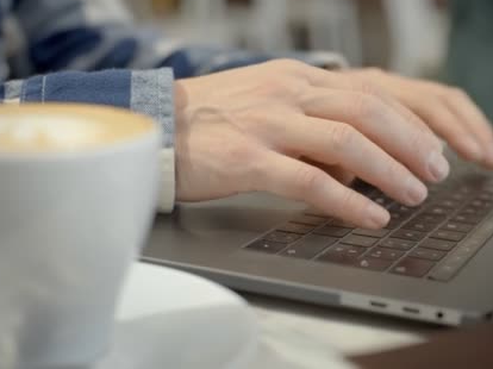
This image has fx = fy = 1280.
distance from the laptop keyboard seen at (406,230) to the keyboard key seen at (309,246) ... 7.0 cm
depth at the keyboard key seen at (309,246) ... 71.2 cm
